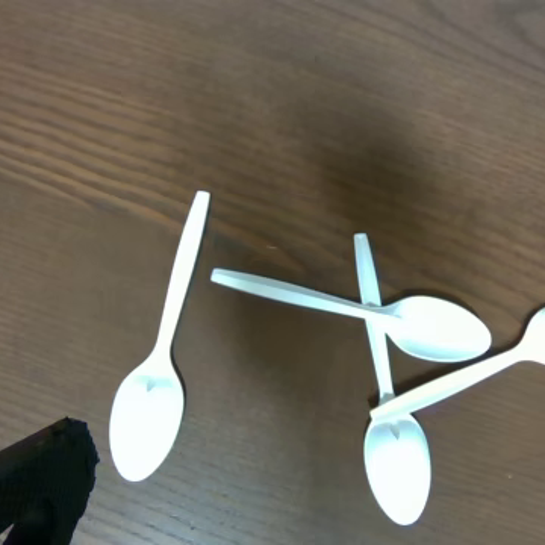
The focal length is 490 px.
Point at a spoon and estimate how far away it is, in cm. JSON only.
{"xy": [149, 401], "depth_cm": 26.5}
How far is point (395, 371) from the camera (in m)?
0.293
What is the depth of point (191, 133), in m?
0.322
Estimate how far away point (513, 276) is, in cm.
31.9
